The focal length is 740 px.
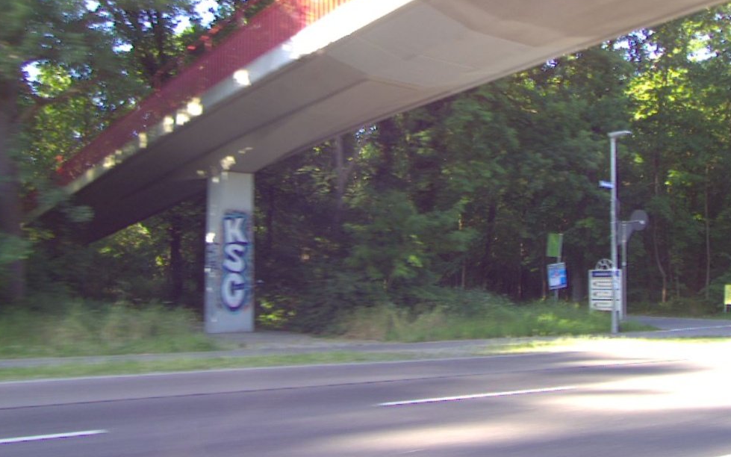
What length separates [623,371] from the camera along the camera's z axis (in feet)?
34.4

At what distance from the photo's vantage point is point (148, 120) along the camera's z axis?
1874cm

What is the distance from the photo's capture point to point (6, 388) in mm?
7596

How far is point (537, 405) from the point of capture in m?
7.88

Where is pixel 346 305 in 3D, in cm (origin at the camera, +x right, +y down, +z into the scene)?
(-54, 198, 1960)

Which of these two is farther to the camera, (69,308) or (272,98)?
(272,98)

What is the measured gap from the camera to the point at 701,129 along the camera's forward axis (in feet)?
122

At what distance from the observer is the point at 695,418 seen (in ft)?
24.6

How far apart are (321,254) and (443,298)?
3.90 meters

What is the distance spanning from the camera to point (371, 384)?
8759mm

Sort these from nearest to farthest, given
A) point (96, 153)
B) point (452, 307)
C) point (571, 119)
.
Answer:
point (452, 307) → point (96, 153) → point (571, 119)

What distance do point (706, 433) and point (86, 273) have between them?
1723cm

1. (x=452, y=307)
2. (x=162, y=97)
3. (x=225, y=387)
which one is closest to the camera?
(x=225, y=387)

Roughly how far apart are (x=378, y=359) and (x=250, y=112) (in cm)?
783

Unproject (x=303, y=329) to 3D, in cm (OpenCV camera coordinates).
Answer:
(-161, 248, 1857)

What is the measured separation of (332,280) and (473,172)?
666 centimetres

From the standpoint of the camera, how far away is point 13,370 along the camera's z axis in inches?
355

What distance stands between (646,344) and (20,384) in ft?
36.2

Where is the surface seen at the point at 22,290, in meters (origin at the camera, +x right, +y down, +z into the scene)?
(-7.72, 1.33, 15.94)

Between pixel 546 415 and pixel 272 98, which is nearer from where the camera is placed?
pixel 546 415

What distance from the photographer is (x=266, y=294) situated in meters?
24.5

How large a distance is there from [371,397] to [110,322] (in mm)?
8363

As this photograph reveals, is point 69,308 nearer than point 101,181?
Yes
